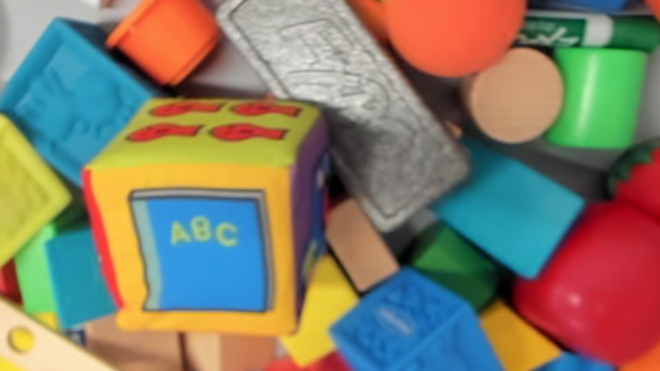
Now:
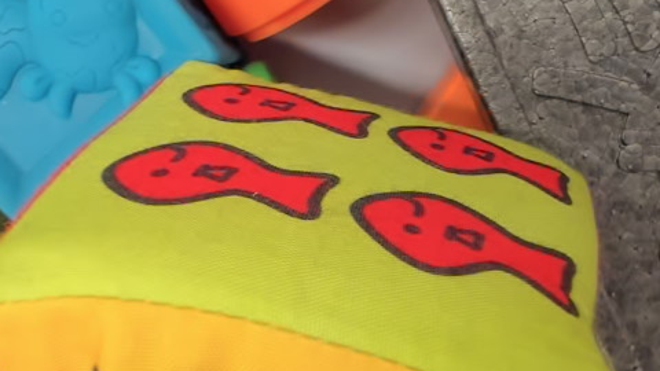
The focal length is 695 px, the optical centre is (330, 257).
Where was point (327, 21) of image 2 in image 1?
[206, 69]
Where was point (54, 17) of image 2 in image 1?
[84, 95]
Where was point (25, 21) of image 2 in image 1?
[72, 99]
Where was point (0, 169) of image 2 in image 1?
[73, 164]
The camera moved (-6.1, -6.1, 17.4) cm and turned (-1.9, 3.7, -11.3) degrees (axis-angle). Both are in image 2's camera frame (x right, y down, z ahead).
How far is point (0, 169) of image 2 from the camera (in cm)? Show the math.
Same point in image 1: (73, 164)
Lens distortion: small
With the camera's turn undone = (73, 164) rotated by (1.9, -3.7, 11.3) degrees = (46, 83)
Shift in y = 83 − 169 = -86 px
Pixels from centre = 83 − 257 = -174 px
Depth = (focal length × move down − pixels from centre × move ahead) ÷ shift = (695 × (-6.1) − (-174) × 17.4) ÷ (-86) = (-4239.5 − (-3027.6)) ÷ (-86) = -1211.9 ÷ (-86) = 14.1 cm
